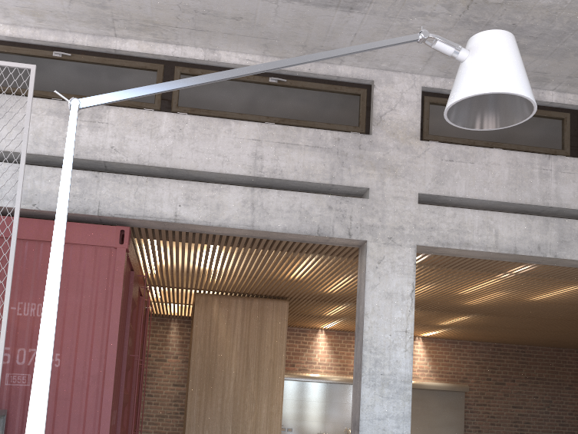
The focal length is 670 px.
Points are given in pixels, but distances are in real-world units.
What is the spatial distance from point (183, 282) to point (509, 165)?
488cm

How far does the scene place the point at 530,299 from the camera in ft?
32.0

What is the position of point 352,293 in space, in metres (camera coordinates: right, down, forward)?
(0.96, 1.16, 10.13)

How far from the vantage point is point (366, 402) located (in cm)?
654

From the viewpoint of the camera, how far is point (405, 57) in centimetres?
727

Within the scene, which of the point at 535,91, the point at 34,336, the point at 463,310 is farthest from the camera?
the point at 463,310

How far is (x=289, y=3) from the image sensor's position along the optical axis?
6.45 m

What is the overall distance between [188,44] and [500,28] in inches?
120

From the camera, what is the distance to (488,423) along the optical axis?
1468cm

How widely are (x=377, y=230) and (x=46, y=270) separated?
3.34 metres

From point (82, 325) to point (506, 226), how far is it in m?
4.50

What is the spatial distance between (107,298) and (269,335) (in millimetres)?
4331

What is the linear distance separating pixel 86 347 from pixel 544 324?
8645mm

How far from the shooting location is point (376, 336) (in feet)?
22.1

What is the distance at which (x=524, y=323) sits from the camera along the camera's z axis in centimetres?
1197

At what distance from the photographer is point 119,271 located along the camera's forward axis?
6.60 m

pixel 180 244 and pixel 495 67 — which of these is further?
pixel 180 244

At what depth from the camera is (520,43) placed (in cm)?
691

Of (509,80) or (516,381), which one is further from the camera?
(516,381)

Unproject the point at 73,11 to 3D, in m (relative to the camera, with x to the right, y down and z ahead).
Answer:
(-2.07, -1.94, 6.74)

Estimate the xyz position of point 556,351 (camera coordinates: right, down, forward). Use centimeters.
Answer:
(615, 308, 1539)

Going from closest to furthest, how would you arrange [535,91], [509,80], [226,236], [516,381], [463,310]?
1. [509,80]
2. [226,236]
3. [535,91]
4. [463,310]
5. [516,381]

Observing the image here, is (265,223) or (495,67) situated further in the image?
(265,223)
